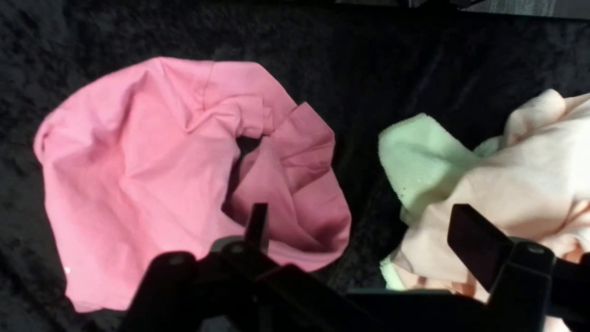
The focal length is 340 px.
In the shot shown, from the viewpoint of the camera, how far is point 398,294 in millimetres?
95

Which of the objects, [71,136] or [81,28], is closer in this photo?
[71,136]

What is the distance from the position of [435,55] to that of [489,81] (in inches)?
2.24

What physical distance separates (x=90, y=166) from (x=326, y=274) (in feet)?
0.745

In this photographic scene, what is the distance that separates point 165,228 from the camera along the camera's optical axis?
266 millimetres

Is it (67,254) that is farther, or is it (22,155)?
(22,155)

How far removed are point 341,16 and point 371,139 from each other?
0.110m

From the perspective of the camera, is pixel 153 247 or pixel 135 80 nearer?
pixel 135 80

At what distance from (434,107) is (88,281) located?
1.071 feet

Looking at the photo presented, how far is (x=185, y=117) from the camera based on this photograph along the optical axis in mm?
273

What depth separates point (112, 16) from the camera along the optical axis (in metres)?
0.283

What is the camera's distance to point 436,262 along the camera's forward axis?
267mm

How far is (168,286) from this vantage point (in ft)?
0.312

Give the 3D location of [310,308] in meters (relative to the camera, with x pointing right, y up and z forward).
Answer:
(0.003, -0.034, 0.081)

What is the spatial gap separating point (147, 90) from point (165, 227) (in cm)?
10.7

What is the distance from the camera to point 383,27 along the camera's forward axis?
0.296m

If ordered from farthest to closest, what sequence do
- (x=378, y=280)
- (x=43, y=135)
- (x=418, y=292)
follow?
(x=378, y=280) → (x=43, y=135) → (x=418, y=292)

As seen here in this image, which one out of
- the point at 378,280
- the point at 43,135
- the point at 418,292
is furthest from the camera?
the point at 378,280

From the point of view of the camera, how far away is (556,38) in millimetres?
308

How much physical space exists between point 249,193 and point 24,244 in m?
0.222

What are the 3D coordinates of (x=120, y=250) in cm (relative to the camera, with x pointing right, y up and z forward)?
(-14.1, -6.6, 27.2)

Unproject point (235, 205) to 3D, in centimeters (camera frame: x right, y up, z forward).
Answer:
(-4.8, -2.9, 26.3)

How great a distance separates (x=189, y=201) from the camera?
0.235 m
